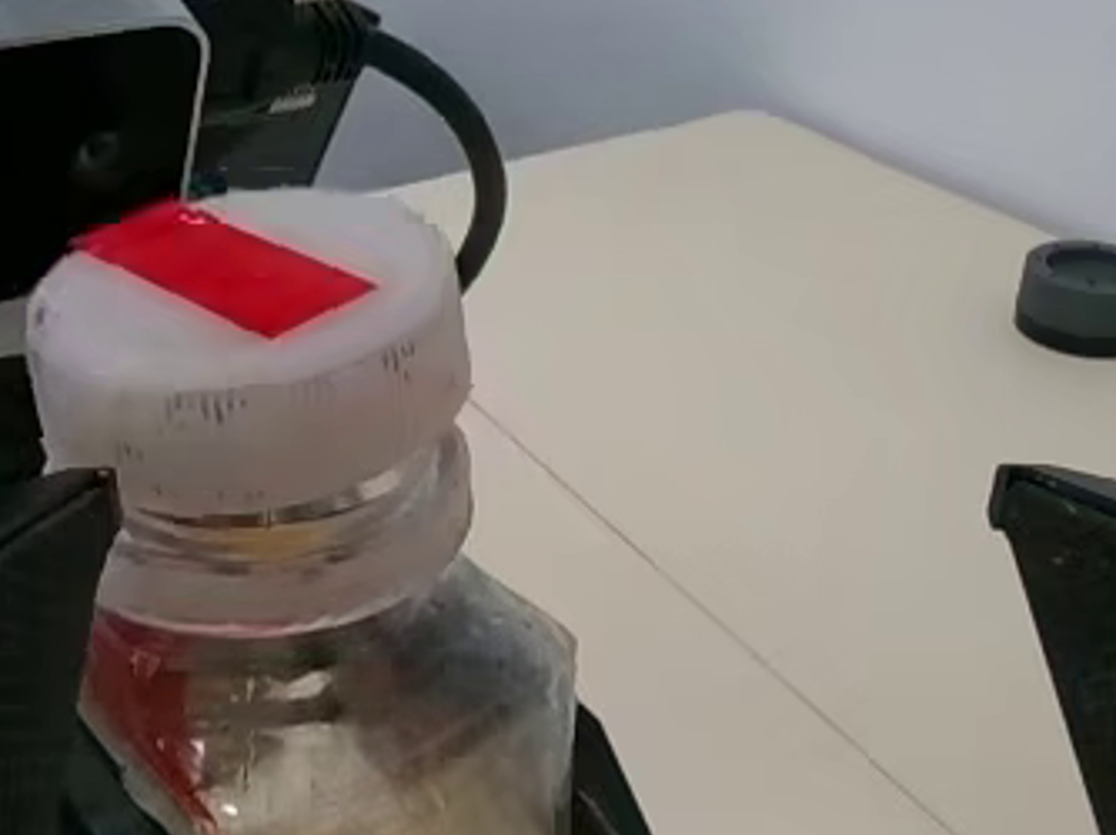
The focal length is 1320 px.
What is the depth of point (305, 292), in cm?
12.5
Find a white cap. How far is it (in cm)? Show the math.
Pixel: (245, 352)
Opposite edges: (34, 382), (461, 322)
Size in pixels = sqrt((461 - 34)**2 + (382 - 322)**2) = 431 px
Physical size ~ 4.1 cm
Depth = focal length * physical size / size in pixels = 1320 * 4.1 / 431 = 12.6 cm
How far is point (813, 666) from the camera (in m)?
0.44
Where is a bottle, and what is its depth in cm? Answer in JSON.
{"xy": [319, 693], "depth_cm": 13.3}
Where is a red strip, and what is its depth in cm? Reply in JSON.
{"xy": [252, 282], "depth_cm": 12.7}
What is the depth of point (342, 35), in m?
0.20
